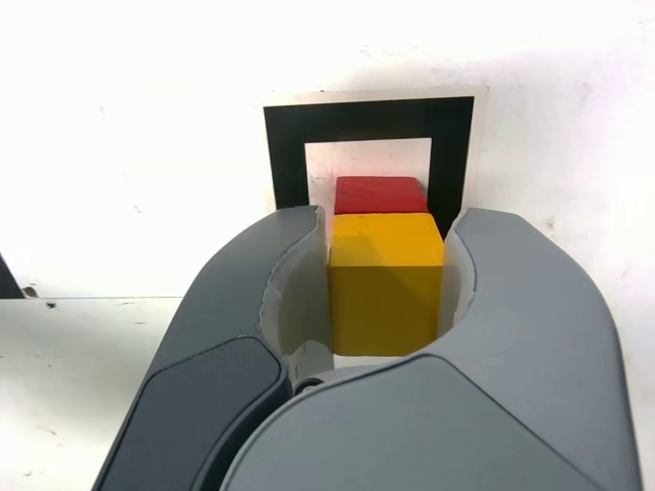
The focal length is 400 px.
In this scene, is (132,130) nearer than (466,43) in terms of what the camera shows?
No

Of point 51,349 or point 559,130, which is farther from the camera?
point 51,349

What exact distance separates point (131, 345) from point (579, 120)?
11.55 inches

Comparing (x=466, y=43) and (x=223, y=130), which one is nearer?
(x=466, y=43)

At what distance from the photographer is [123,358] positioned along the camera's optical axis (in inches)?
10.93

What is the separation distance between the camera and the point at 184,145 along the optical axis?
7.83 inches

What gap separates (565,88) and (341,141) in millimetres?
103

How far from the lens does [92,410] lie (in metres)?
0.309

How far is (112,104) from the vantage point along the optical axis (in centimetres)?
19.0

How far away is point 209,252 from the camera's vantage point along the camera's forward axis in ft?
0.756

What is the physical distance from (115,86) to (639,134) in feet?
0.812

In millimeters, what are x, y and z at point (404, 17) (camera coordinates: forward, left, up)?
(167, -34, 96)

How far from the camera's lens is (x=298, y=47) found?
6.87 inches

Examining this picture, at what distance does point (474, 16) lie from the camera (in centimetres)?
16.6

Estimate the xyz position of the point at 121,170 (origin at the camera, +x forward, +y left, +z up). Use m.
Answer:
(0.207, 0.106, 0.039)

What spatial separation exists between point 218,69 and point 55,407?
0.292 m

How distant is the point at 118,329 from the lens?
264 mm

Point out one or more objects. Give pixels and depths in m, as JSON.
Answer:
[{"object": "red cube", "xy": [380, 194], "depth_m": 0.177}, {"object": "yellow cube", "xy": [386, 292], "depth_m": 0.125}]
